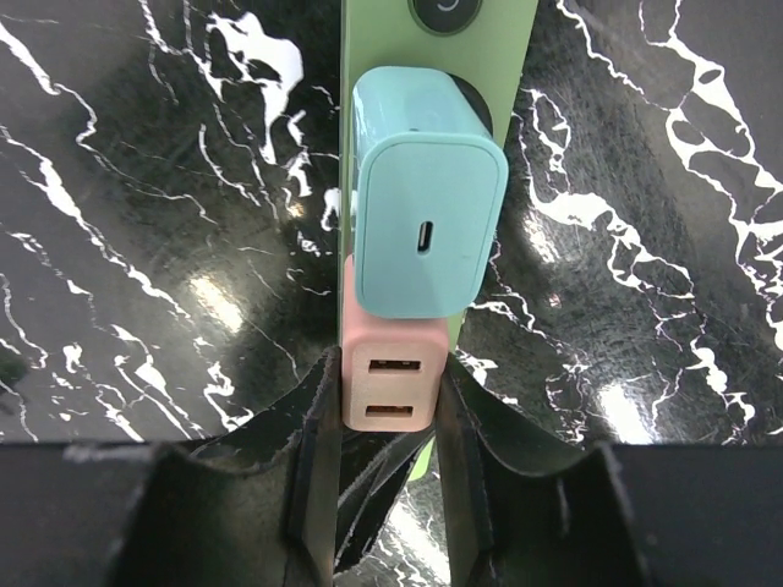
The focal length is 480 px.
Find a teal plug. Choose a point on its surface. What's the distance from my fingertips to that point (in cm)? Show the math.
Where the fingertips would meet: at (390, 361), depth: about 14.9 cm
Teal plug: at (433, 168), depth: about 9.3 cm
Forward = object depth - fingertip depth = 9.3 - 14.9 = -5.6 cm
Right of the fingertips: about 0.9 cm
Down from the fingertips: about -4.5 cm
Distance = sqrt(forward^2 + right^2 + down^2) = sqrt((-5.6)^2 + 0.9^2 + (-4.5)^2) = 7.2 cm
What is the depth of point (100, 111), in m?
0.207
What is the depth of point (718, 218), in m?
0.194
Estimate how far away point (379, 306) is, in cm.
11.0
